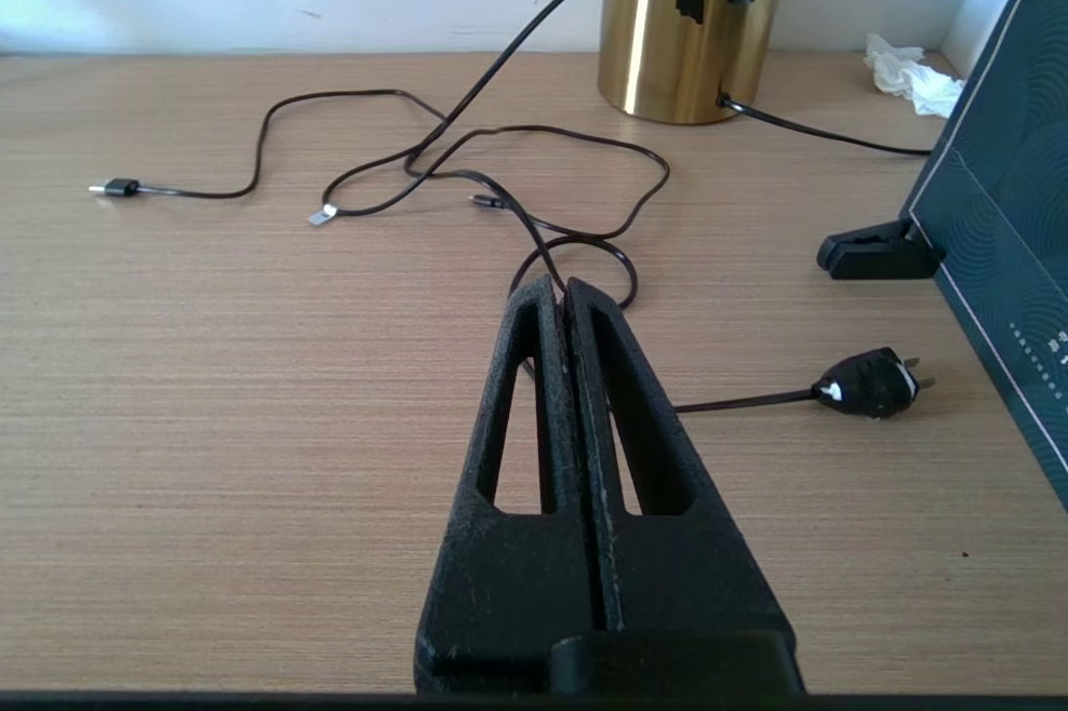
Q: need distance the dark teal patterned box at x=1048, y=201 to the black plug at x=870, y=385
A: ~11.4 cm
Q: How far is the dark teal patterned box at x=1048, y=201 from me, looking through this camera?
A: ~31.9 cm
Q: Quick question, how long is the black plug at x=870, y=385?
A: ~4.6 cm
Q: Find the depth of the black plug at x=870, y=385.
A: ~33.2 cm
Q: Width of the black plug at x=870, y=385 please.
A: ~3.2 cm
